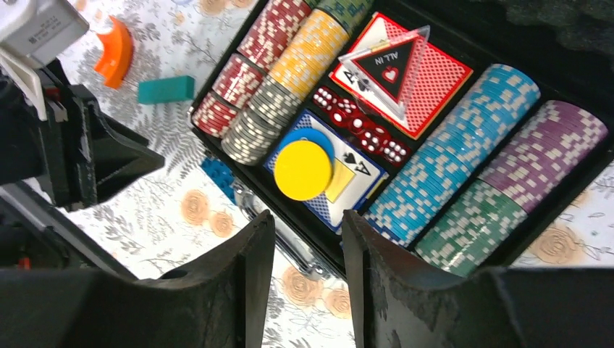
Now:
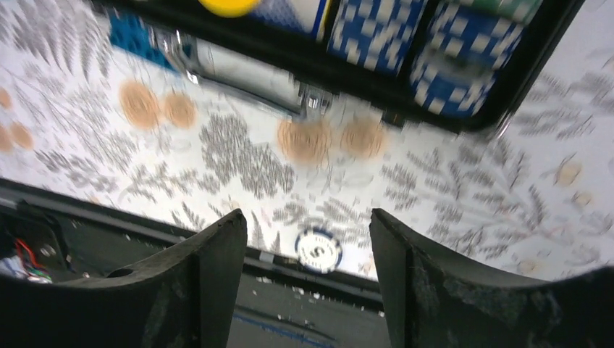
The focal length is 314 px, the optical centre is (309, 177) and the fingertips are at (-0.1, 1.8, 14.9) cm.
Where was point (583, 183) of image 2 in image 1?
out of view
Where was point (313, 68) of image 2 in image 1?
[327, 252]
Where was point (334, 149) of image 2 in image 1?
[320, 302]
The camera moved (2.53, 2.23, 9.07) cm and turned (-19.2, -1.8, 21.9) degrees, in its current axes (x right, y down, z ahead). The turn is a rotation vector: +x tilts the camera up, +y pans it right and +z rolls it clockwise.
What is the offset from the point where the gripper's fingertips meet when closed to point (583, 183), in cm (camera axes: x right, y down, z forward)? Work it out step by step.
Match in image 1: out of view, so can't triangulate
Depth by eye ≈ 17.8 cm
Right of the camera ≈ 15.7 cm
Down from the camera ≈ 0.4 cm
Offset = (right, down, depth) - fingertips = (15.7, 0.4, 17.8) - (-0.1, 1.8, 14.9) = (15.8, -1.4, 2.9) cm
Would closing now pinch that exact spot? no
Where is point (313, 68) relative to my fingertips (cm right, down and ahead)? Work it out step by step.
Match in image 1: (327, 252)
Lens distortion: small
Without the rotation = (327, 252) rotated by (19.2, 1.8, -21.9) degrees = (343, 134)
Shift in y = 134 - 68 = 66 px
Pixels from centre = 134 - 177 = -43 px
Depth = (focal length × move down - pixels from centre × move ahead) / shift = (314 × 2.23 - (-43) × 9.07) / 66 = (700.22 - (-390.01)) / 66 = 1090.23 / 66 = 16.5 cm
Right of the camera = (x - centre x) × depth / focal length = (313 - 309) × 16.5 / 314 = 0.2 cm
Down from the camera = (y - centre y) × depth / focal length = (68 - 177) × 16.5 / 314 = -5.7 cm
Offset = (right, down, depth) - fingertips = (0.2, -5.7, 16.5) - (-0.1, 1.8, 14.9) = (0.3, -7.5, 1.6) cm
Would closing now pinch that exact spot? no
